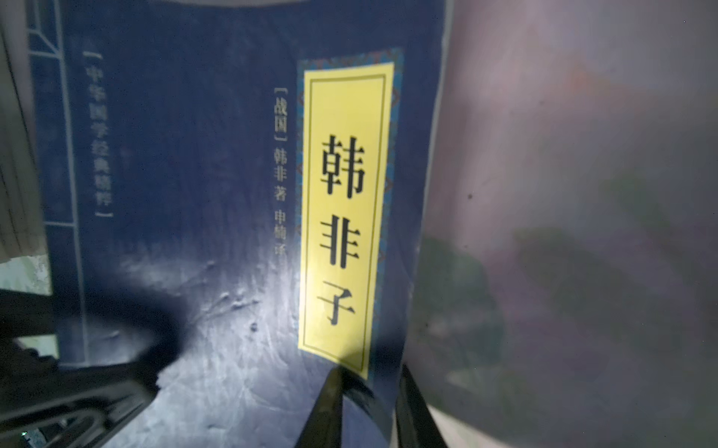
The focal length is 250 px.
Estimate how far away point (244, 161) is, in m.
0.09
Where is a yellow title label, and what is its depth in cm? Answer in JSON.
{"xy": [347, 95], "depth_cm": 6.9}
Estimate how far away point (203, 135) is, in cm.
8.7
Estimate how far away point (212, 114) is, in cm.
8.4
